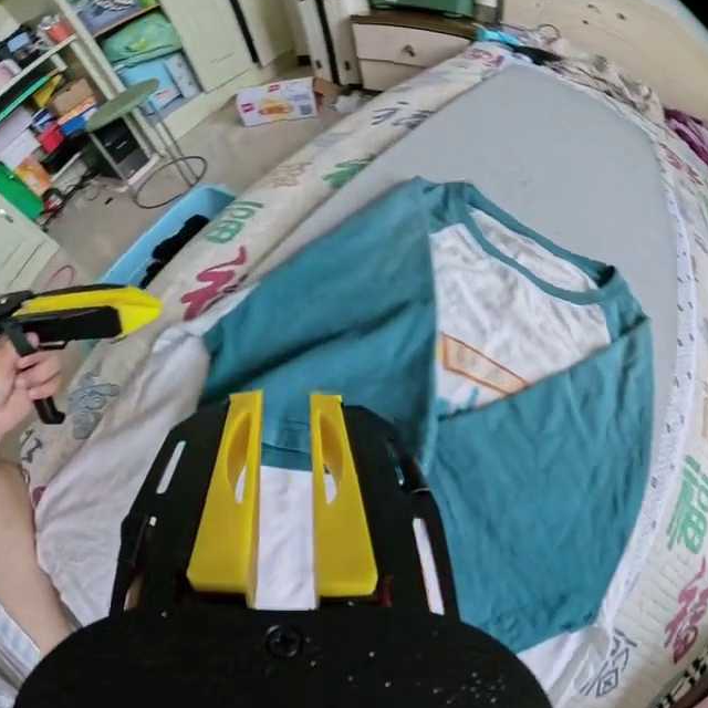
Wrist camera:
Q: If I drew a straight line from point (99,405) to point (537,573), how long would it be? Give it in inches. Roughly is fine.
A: It comes to 21 inches.
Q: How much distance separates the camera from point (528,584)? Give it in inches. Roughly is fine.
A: Maybe 9 inches.
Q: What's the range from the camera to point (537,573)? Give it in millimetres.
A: Somewhere near 223 millimetres.
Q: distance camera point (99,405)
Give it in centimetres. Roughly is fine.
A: Point (99,405) sits about 31 centimetres away.
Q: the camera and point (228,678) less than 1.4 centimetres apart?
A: nope
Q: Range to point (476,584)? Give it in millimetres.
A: Around 224 millimetres.
